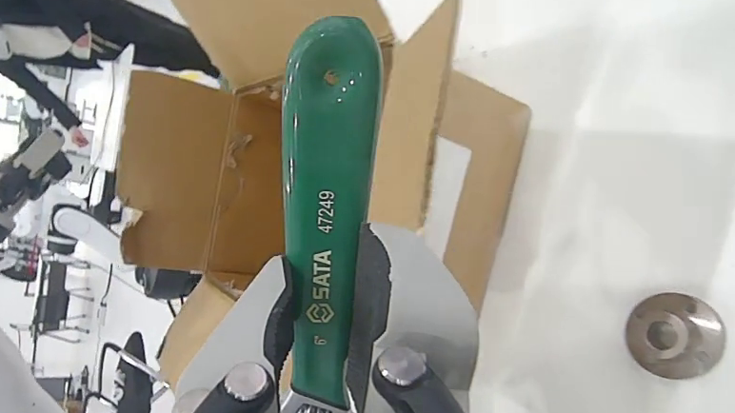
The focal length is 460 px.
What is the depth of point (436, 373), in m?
0.087
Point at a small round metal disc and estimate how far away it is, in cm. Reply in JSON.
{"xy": [676, 333], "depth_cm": 27.7}
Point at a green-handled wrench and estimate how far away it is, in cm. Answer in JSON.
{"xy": [332, 198], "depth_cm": 10.8}
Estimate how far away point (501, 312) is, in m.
0.402
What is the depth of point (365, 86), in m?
0.094
